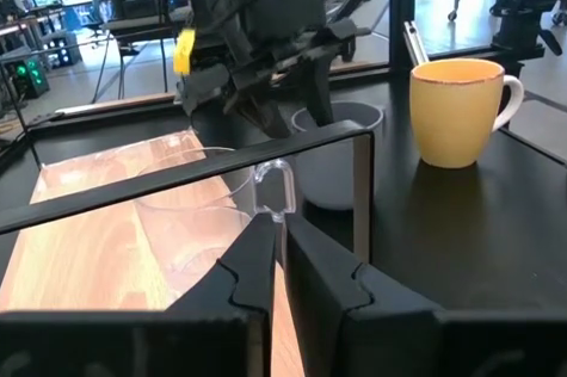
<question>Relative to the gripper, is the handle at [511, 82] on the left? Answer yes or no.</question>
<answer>No</answer>
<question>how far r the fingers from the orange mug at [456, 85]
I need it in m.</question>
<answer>0.343 meters</answer>
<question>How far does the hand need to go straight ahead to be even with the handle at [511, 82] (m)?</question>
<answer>0.325 meters</answer>
